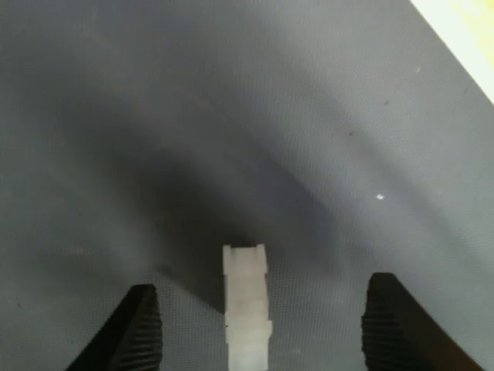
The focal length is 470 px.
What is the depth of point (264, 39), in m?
0.11
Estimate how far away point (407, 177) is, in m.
0.12
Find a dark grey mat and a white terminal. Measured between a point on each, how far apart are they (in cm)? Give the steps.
Dark grey mat: pixel (231, 116), depth ≈ 11.4 cm
White terminal: pixel (248, 306), depth ≈ 11.2 cm
Gap across the image ≈ 4.6 cm
Depth gap = 11.4 - 11.2 = 0.2 cm
Total distance = √(gap across the image² + depth gap²) = √(4.6² + 0.2²) = 4.6 cm
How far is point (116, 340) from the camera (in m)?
0.09
